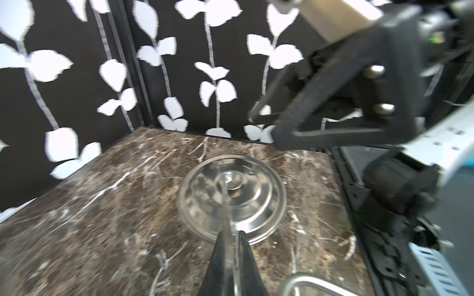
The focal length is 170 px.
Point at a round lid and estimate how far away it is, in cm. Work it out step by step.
Location: (255, 188)
Edge pixels: (178, 196), (286, 201)
Size in the image = √((286 − 178)² + (201 − 196)²) = 108 px
Actual size ≈ 25.4 cm
Depth = focal length × actual size / size in the image = 170 × 25.4 / 108 = 40.0 cm
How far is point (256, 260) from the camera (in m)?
0.289
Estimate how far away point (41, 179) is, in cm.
42.0
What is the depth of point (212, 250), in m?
0.301
